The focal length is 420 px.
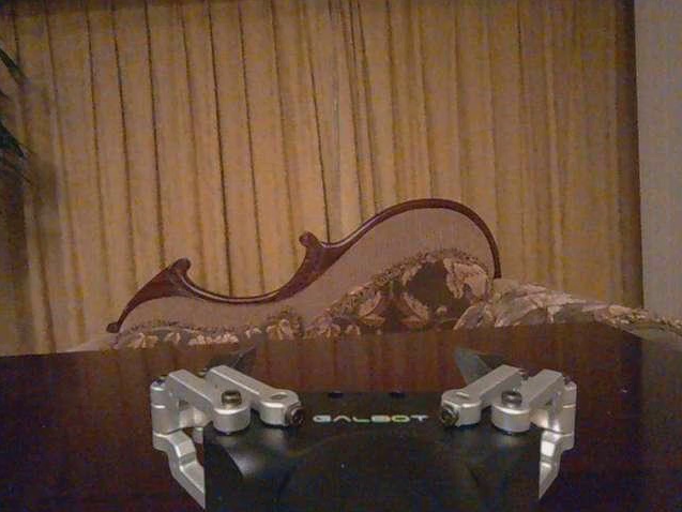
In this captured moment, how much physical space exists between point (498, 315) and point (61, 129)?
2.443m

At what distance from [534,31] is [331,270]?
176.5 cm

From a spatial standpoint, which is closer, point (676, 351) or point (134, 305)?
point (676, 351)

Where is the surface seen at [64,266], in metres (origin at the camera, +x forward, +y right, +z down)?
(2.320, -1.558, 0.057)

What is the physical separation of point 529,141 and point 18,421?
247.0 cm

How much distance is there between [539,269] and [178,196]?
2065 mm

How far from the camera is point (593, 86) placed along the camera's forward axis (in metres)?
2.293

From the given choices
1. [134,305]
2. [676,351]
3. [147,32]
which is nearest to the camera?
[676,351]

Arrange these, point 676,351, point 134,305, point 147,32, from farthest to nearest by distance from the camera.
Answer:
point 147,32 > point 134,305 > point 676,351

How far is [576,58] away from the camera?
2.289 meters

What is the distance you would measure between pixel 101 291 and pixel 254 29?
169.9cm

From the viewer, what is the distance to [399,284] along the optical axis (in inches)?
60.32

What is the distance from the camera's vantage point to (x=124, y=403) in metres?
0.417

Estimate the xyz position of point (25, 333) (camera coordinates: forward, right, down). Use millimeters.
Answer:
(2329, -1796, 442)

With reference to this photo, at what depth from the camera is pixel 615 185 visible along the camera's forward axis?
7.605 feet

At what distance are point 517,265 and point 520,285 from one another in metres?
0.944

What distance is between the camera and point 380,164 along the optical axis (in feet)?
7.536

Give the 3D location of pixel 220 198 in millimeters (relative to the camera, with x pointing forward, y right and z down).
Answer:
(2310, -670, -317)

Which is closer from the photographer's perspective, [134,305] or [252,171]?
[134,305]

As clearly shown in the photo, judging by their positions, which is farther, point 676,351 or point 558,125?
point 558,125

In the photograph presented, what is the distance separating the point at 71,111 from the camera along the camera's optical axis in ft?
7.487

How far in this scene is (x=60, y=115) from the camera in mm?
2283

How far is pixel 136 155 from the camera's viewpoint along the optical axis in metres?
2.296
